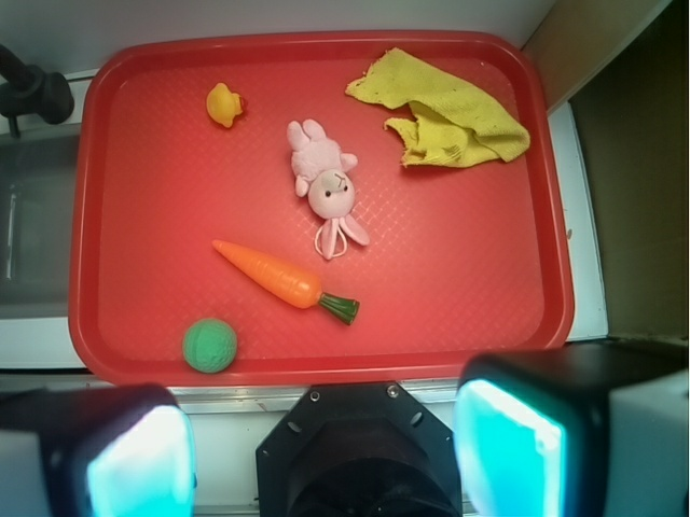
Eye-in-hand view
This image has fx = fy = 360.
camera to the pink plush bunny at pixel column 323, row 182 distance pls ~26.5 centimetres
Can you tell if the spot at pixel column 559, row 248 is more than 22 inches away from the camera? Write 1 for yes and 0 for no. 0
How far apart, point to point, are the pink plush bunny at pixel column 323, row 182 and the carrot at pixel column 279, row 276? ~7.7 centimetres
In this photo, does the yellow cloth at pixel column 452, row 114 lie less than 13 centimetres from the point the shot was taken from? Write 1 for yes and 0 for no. 0
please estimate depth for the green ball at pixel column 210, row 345 ~25.7 centimetres
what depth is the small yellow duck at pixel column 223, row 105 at ~28.7 centimetres
